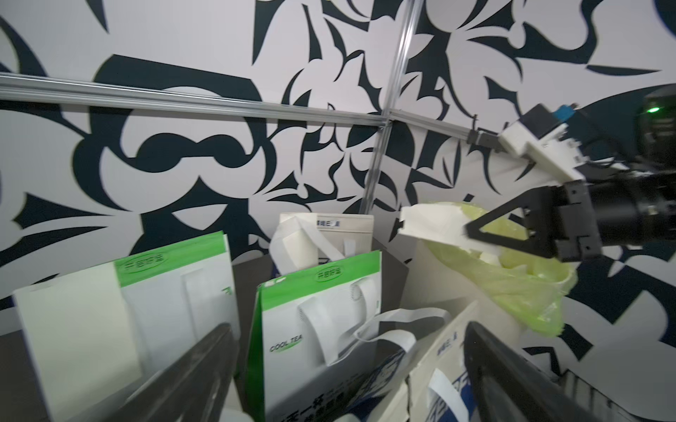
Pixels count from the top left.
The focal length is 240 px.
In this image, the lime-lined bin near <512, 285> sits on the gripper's right.
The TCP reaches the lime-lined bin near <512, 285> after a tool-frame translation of 254 mm right, 177 mm down and 203 mm forward.
